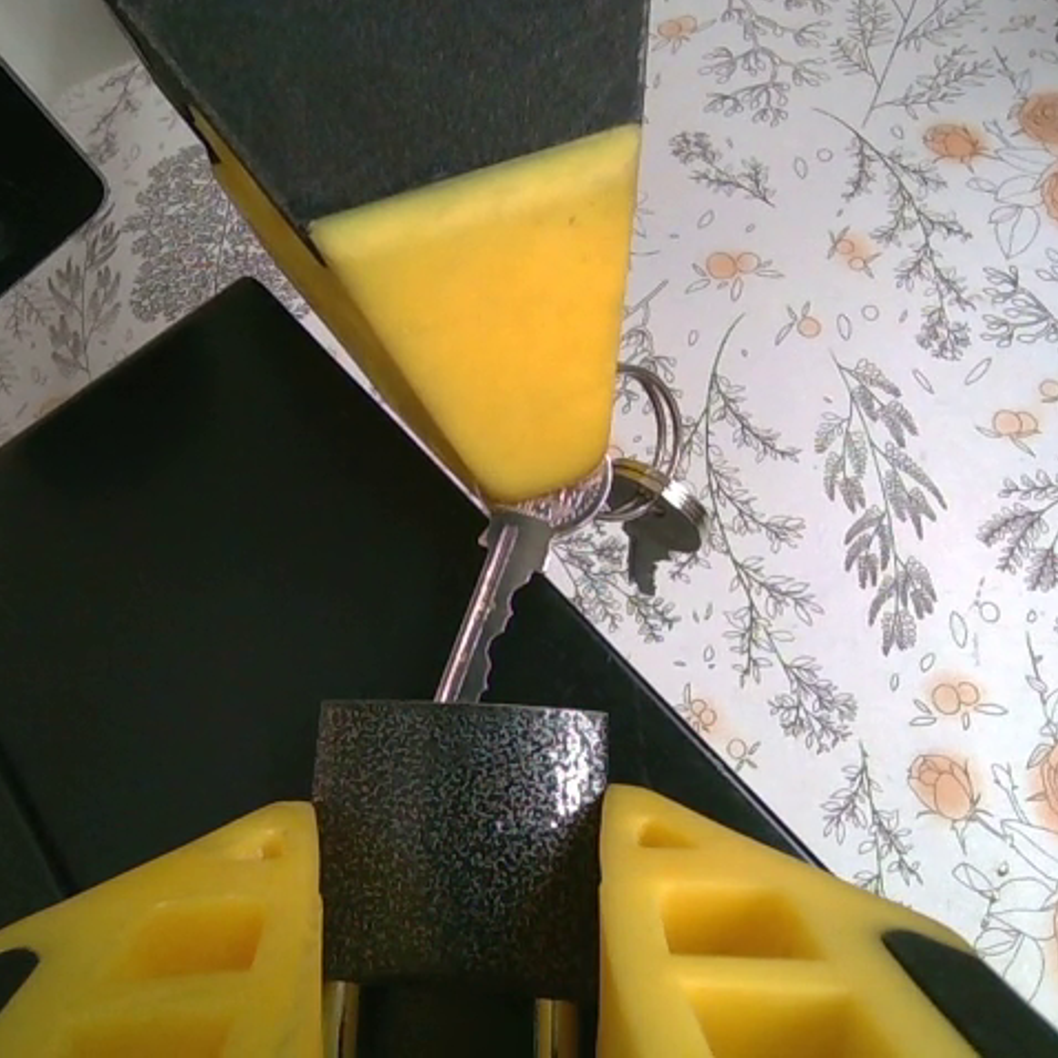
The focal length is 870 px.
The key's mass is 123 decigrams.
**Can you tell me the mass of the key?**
The key has a mass of 123 decigrams.

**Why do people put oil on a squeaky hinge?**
Oil reduces the friction between the moving parts, so the hinge turns smoothly and quietly.

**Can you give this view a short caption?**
A key is lined up with a speckled black lock body between yellow gripper fingers.

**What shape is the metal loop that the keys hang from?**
A round ring

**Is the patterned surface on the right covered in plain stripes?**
No, it has a pattern of flowers and leafy plants rather than stripes.

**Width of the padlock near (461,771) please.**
2.6 cm

